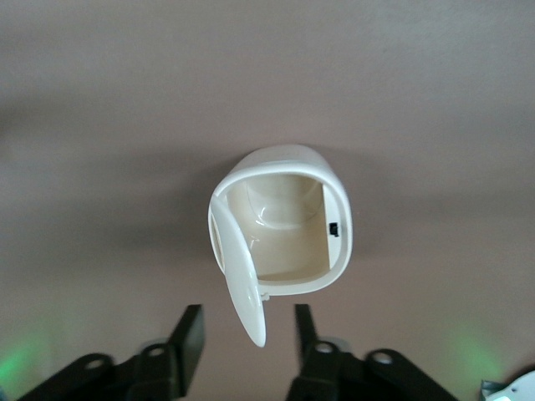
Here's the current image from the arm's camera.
The straight-line distance between the lid at (242,285) and the trash can at (338,243) is ninety-five millimetres.
The trash can has a depth from the camera of two hundred ninety-seven millimetres.
The estimated width of the trash can is one hundred thirty-five millimetres.
The photo places the lid at a depth of two hundred seventy-seven millimetres.
